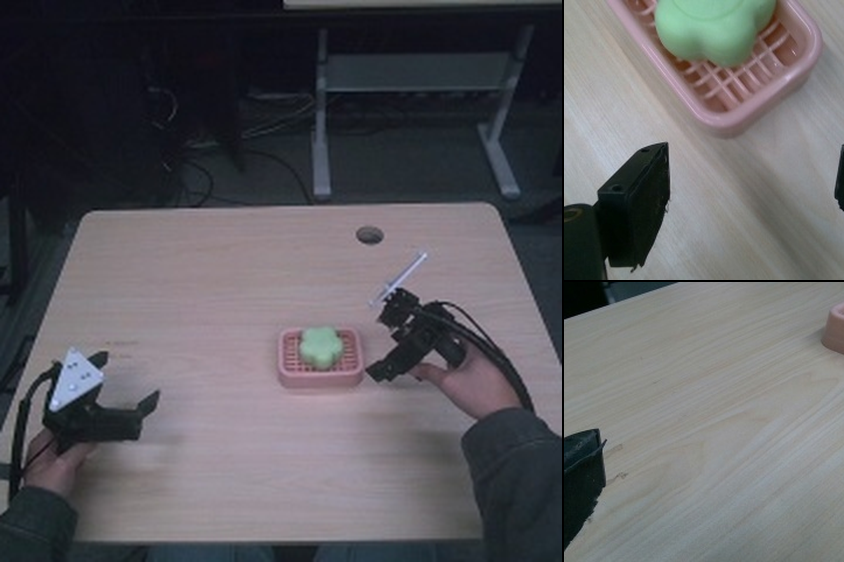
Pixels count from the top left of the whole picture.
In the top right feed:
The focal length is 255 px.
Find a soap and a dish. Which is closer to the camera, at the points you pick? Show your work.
Soap: at (715, 27), depth ~ 12.0 cm
Dish: at (799, 57), depth ~ 14.1 cm
Comparison: 12.0 < 14.1
Answer: soap
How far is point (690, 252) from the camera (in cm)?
16.1
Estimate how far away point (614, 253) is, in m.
0.067
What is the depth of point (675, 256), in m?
0.161
